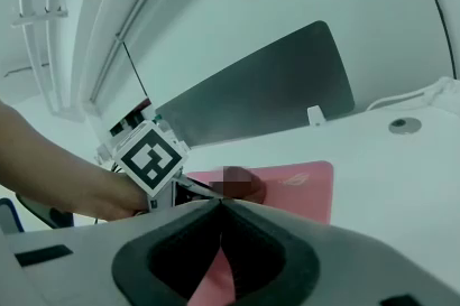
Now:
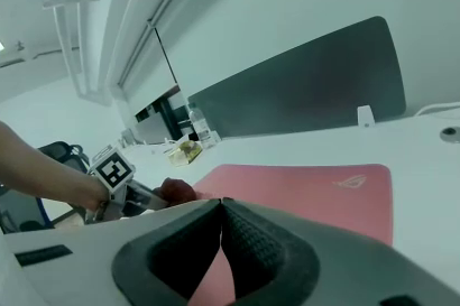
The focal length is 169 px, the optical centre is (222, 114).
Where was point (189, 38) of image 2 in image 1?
[156, 51]
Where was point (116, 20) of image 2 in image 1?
[84, 35]
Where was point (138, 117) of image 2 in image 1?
[112, 131]
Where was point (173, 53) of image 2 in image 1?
[142, 66]
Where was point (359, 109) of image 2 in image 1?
[309, 109]
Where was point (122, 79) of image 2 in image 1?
[94, 94]
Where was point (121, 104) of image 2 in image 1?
[94, 120]
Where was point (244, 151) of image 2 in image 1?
[209, 158]
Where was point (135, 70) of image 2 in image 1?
[106, 84]
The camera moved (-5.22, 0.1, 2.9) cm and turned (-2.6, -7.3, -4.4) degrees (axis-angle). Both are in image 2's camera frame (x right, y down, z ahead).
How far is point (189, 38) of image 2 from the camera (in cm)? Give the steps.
Match in image 1: (156, 51)
Lens distortion: too large to triangulate
Estimated depth ≈ 105.9 cm
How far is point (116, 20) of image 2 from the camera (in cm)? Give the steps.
Match in image 1: (84, 35)
Lens distortion: too large to triangulate
Estimated depth ≈ 129.1 cm
